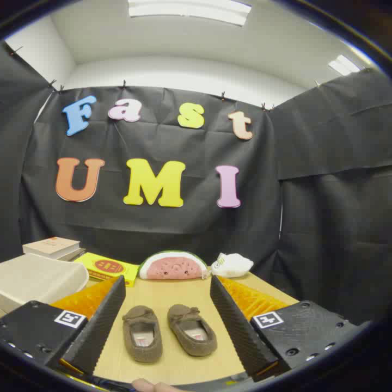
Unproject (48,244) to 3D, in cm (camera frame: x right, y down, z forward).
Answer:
(-65.2, 24.9, 54.5)

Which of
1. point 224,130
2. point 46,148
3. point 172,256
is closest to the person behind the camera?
point 172,256

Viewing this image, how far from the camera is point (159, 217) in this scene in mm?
1015

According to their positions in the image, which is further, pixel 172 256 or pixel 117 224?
pixel 117 224

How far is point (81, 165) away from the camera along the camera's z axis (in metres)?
0.92

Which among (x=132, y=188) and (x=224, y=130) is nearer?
(x=132, y=188)

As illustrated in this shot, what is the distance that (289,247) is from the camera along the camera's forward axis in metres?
1.02

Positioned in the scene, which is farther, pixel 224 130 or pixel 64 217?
pixel 224 130

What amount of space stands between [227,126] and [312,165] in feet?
2.26

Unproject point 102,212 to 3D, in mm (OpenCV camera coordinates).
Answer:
(-545, 112, 925)

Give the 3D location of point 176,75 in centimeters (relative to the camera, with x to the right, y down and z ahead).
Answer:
(-12.0, -118.3, 114.3)

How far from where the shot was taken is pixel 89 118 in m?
0.94

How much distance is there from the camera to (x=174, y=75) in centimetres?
113.8

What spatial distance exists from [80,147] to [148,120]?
50.3 cm

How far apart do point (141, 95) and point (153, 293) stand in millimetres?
1403

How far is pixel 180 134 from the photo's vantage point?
43.63 inches

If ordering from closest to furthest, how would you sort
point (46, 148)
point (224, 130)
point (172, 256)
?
point (172, 256)
point (46, 148)
point (224, 130)

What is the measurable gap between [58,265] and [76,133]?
1019 millimetres

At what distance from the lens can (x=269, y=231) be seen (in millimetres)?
1143

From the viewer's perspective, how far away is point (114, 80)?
999 millimetres

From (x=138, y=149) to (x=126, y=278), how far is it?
0.85m

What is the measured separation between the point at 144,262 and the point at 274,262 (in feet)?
3.10

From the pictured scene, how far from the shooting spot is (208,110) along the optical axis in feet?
3.89
